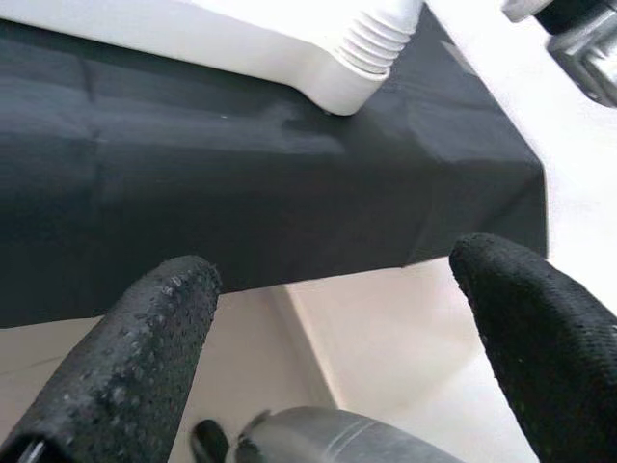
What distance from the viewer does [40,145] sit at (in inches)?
7.02

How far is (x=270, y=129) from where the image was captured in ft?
0.810

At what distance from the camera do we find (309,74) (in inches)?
10.64

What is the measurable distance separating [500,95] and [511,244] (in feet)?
1.719

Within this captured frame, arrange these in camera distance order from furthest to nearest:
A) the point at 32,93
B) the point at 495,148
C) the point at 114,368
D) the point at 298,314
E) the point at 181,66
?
1. the point at 298,314
2. the point at 495,148
3. the point at 181,66
4. the point at 32,93
5. the point at 114,368

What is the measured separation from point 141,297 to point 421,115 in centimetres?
34.3

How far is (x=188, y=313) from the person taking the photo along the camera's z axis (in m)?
0.080

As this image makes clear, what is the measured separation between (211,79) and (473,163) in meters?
0.256

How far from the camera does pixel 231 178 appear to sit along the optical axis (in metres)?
0.231

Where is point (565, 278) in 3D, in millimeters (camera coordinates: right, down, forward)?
(48, 9, 74)

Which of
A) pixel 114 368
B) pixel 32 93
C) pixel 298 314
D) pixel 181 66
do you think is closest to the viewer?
pixel 114 368

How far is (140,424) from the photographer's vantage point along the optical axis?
6.2 cm

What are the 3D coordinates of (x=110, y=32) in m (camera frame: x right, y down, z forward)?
(-0.112, -0.111, 0.217)

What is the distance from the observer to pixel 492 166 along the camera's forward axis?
0.398 metres

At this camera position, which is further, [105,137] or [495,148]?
[495,148]

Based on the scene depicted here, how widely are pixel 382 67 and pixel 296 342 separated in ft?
2.437

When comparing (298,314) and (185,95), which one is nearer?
(185,95)

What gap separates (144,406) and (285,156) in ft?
0.654

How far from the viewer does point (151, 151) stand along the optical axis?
20.2 cm

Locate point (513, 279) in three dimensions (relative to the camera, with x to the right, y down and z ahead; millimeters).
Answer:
(41, 10, 79)

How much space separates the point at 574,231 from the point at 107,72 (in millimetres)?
527

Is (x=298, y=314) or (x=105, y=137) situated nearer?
(x=105, y=137)

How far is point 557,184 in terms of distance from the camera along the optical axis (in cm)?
49.5
